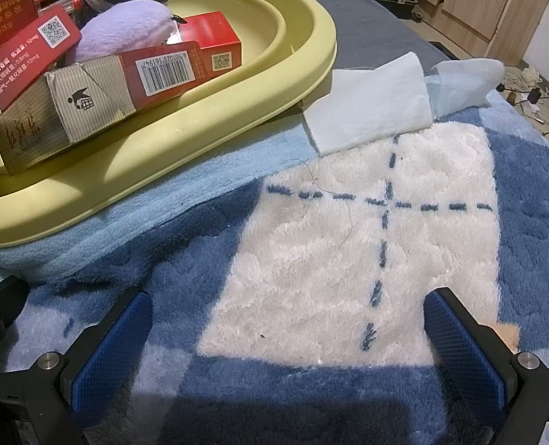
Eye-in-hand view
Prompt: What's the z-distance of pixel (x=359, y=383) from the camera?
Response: 9.0 centimetres

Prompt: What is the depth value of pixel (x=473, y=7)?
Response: 106.8 centimetres

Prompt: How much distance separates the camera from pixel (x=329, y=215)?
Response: 11.7 centimetres

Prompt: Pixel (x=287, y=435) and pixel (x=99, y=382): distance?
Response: 5.2 centimetres

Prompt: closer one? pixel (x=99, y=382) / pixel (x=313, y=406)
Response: pixel (x=99, y=382)

